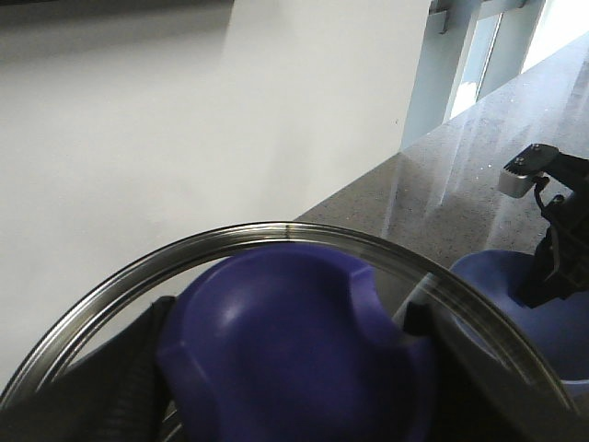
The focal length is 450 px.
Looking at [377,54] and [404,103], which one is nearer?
[377,54]

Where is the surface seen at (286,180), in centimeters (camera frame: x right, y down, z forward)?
(-1.0, -2.6, 54.6)

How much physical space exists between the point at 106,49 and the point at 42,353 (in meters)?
0.228

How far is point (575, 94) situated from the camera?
1.078 meters

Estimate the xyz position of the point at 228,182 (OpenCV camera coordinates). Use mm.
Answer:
(-68, -20, 463)

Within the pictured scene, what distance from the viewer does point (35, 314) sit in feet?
1.149

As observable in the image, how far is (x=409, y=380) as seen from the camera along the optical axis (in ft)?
0.288

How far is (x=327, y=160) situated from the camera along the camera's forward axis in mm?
604

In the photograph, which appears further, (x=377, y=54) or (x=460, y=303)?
(x=377, y=54)

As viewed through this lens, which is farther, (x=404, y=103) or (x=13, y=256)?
(x=404, y=103)

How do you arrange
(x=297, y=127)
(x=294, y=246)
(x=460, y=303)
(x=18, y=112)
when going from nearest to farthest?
(x=294, y=246)
(x=460, y=303)
(x=18, y=112)
(x=297, y=127)

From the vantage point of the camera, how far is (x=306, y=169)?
22.58 inches

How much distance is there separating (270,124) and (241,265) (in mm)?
383

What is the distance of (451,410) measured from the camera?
8.2 cm

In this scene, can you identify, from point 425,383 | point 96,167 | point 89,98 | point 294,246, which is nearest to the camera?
point 425,383

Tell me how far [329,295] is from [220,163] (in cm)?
35.5

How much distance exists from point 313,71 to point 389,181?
260 millimetres

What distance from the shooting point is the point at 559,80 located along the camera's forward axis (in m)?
1.165

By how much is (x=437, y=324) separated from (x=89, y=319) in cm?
11.4

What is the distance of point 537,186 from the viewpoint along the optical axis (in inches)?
17.27

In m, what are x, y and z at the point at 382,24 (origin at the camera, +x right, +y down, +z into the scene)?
(0.109, -0.223, 0.571)

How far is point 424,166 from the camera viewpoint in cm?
74.4

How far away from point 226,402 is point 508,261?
433mm
